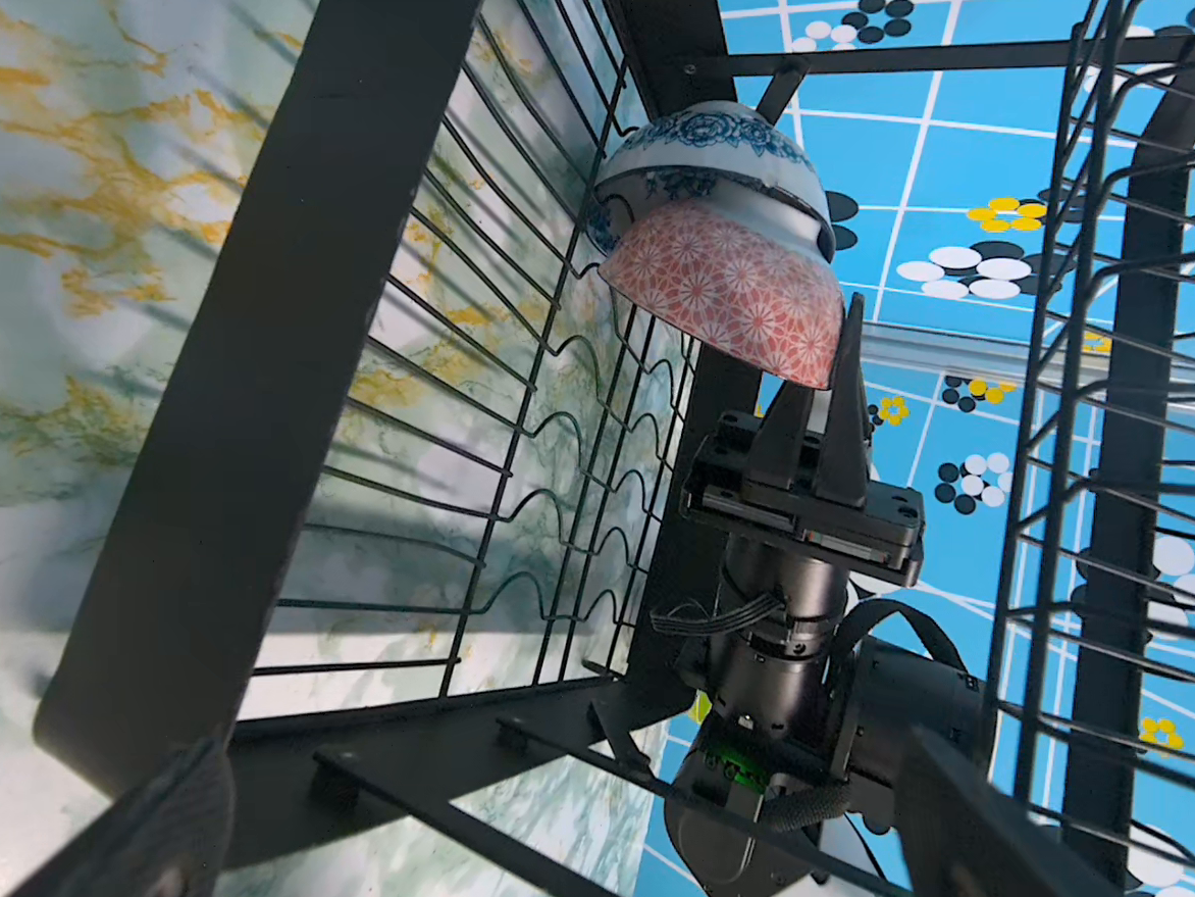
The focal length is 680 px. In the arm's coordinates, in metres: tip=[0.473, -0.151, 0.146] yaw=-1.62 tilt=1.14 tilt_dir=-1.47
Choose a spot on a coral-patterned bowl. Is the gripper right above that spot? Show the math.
Coral-patterned bowl: pixel (726, 300)
Where the gripper would land: (13, 549)
Offset right in the image: about 0.212 m
Offset up in the image: about 0.017 m
Image right, in the arm's axes = (cos(yaw), sin(yaw)) = (cos(-1.62), sin(-1.62)) = (-0.049, -0.999)
Image up, in the arm's axes = (-sin(yaw), cos(yaw)) = (0.999, -0.049)
Move = offset right * image right + offset up * image up = 0.212 * (-0.049, -0.999) + 0.017 * (0.999, -0.049) = (0.007, -0.213) m
New position = tip + move = (0.473, -0.151) + (0.007, -0.213) = (0.480, -0.364) m
Length of the move = sqrt(0.007^2 + (-0.213)^2) = 0.213 m
Lined up (within 0.02 m)? 0.213 >= 0.02, so no
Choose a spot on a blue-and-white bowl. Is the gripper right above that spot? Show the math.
Blue-and-white bowl: pixel (704, 145)
Where the gripper would land: (13, 549)
Offset right in the image: about 0.245 m
Offset up in the image: about 0.072 m
Image right, in the arm's axes = (cos(yaw), sin(yaw)) = (cos(-1.62), sin(-1.62)) = (-0.049, -0.999)
Image up, in the arm's axes = (-sin(yaw), cos(yaw)) = (0.999, -0.049)
Move = offset right * image right + offset up * image up = 0.245 * (-0.049, -0.999) + 0.072 * (0.999, -0.049) = (0.060, -0.248) m
New position = tip + move = (0.473, -0.151) + (0.060, -0.248) = (0.533, -0.399) m
Length of the move = sqrt(0.060^2 + (-0.248)^2) = 0.255 m
Lined up (within 0.02 m)? 0.255 >= 0.02, so no
